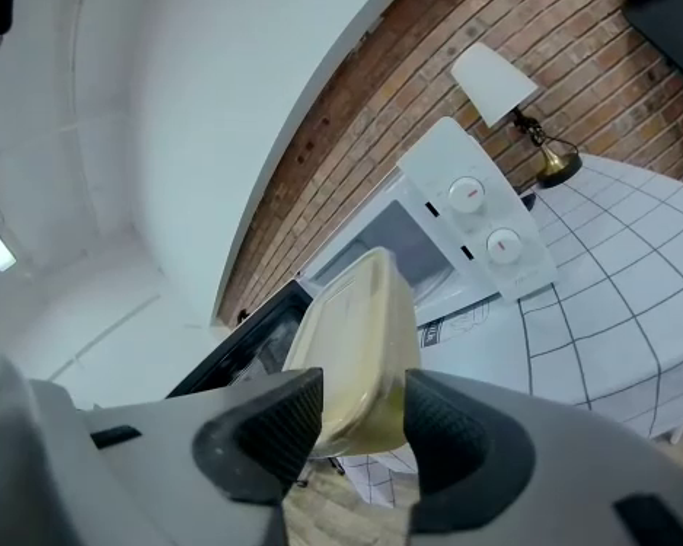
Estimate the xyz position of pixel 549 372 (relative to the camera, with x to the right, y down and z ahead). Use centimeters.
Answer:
(20.2, 10.0, 15.2)

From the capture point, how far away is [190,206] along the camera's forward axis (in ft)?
3.963

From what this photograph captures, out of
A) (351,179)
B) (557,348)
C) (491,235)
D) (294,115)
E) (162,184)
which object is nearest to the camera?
(557,348)

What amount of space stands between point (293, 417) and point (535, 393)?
0.223 m

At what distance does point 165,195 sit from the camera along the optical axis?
4.378 ft

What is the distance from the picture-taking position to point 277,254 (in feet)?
4.172

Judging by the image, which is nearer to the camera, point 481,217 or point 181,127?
point 481,217

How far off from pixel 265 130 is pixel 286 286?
60.6 cm

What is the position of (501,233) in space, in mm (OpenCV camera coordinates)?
(180, -44, 209)

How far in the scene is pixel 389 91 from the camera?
0.560 meters

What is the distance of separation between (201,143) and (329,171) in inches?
26.16

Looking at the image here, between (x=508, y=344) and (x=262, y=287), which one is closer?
(x=508, y=344)

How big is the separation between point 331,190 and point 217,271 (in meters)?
1.089

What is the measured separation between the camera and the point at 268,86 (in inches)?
23.37

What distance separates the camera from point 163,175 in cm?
120.7

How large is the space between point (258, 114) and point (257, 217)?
0.605m

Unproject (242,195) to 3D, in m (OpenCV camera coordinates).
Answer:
(-0.456, -0.349, 0.936)

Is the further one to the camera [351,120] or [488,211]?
[351,120]

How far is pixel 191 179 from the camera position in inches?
41.79

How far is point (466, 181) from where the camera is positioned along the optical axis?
19.9 cm

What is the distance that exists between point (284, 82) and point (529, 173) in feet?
2.642

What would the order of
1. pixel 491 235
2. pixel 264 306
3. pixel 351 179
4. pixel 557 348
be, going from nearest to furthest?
1. pixel 557 348
2. pixel 491 235
3. pixel 264 306
4. pixel 351 179

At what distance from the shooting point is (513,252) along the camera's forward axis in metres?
0.206
